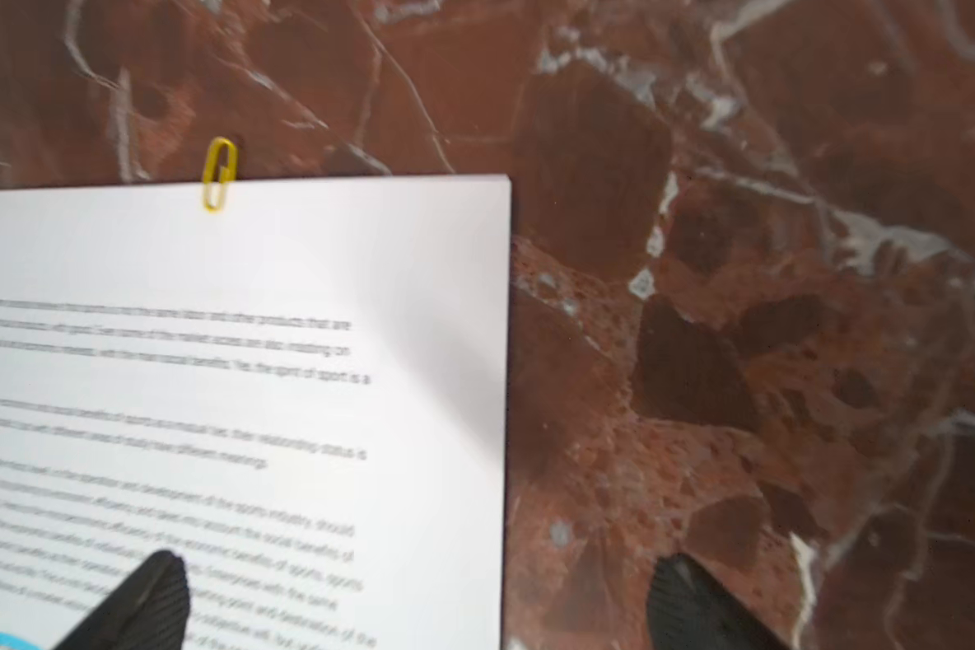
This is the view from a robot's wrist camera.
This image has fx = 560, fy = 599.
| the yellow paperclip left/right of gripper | Left |
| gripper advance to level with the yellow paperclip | 96 mm |
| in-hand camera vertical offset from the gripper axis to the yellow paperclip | Up by 36 mm |
